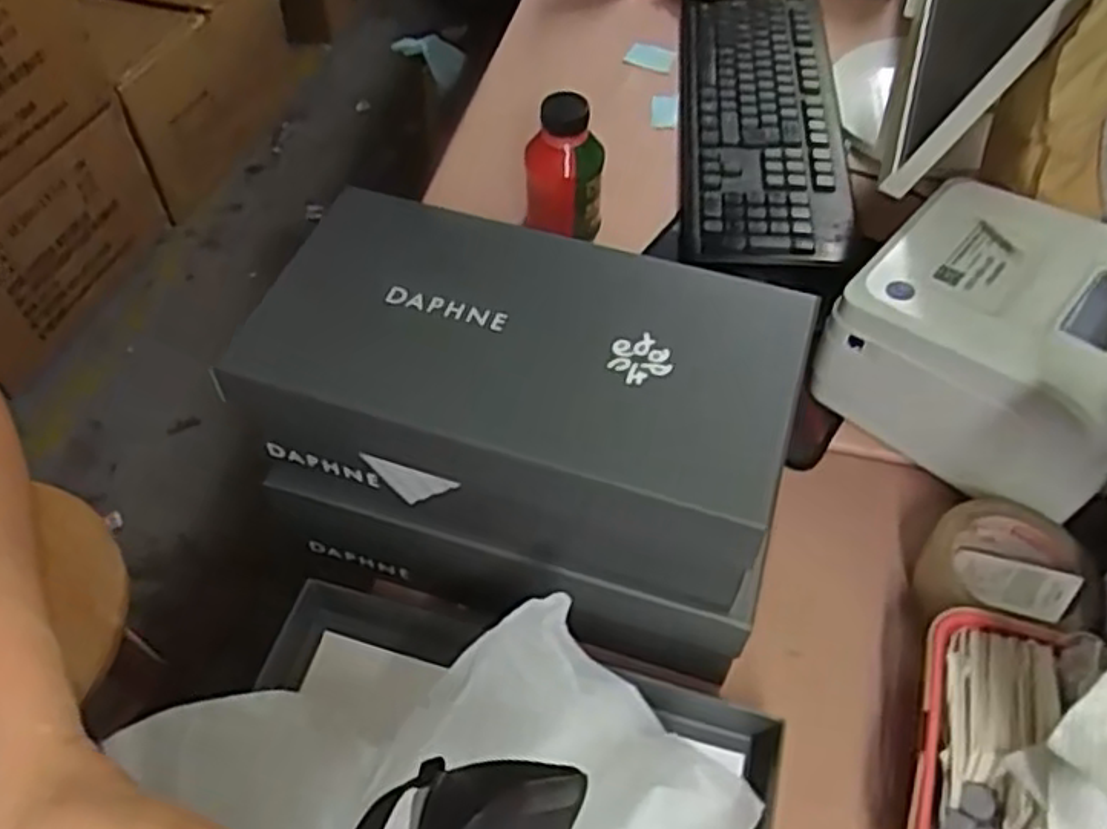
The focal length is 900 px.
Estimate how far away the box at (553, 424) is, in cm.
52.7
